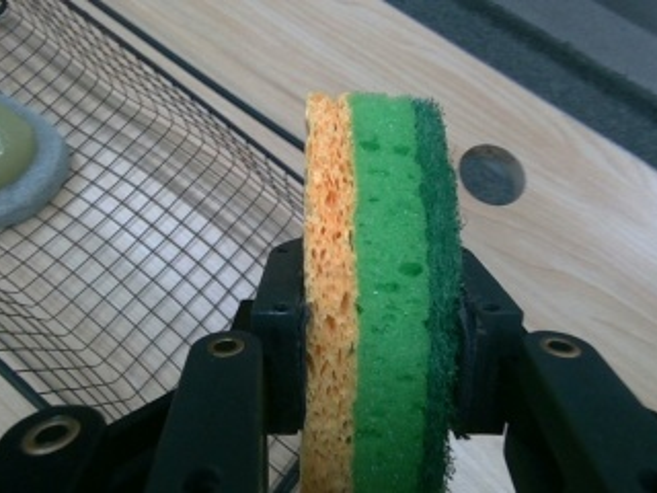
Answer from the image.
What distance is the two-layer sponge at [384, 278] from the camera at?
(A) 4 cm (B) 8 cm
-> B
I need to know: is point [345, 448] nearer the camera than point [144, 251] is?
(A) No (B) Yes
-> B
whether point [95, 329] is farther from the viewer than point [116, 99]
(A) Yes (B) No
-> B
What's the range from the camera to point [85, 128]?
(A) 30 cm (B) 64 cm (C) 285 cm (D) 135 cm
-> A
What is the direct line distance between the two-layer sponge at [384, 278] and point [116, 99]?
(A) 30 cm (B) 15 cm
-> A
